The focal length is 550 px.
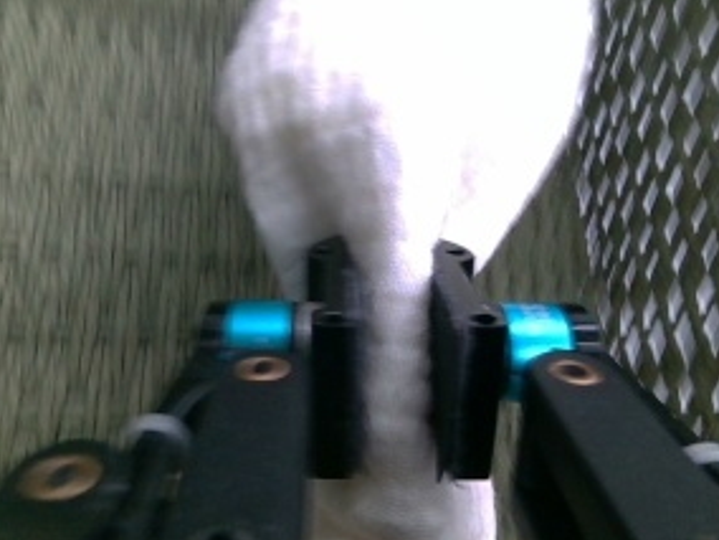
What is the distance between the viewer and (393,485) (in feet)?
0.280

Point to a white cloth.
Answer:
[401,133]

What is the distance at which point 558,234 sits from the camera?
0.206 metres

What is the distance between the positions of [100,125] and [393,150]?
109 mm

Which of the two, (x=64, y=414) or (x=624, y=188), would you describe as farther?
(x=624, y=188)

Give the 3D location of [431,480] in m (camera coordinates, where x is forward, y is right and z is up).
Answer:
(0.086, 0.011, -0.032)

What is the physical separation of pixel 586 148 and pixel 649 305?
0.218 ft

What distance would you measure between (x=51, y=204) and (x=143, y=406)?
6.2 cm

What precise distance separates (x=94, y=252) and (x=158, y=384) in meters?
0.040

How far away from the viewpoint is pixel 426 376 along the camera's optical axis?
0.089 m

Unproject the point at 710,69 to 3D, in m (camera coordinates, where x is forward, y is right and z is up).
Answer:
(0.165, 0.103, 0.059)

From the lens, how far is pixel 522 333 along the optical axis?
0.081 m

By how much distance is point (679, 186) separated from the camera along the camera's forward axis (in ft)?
0.571

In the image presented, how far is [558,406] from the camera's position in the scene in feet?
0.213

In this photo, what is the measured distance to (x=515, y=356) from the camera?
8.0 centimetres

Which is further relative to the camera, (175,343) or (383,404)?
(175,343)

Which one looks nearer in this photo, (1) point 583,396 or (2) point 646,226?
(1) point 583,396

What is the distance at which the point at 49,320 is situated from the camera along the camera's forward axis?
13.8cm
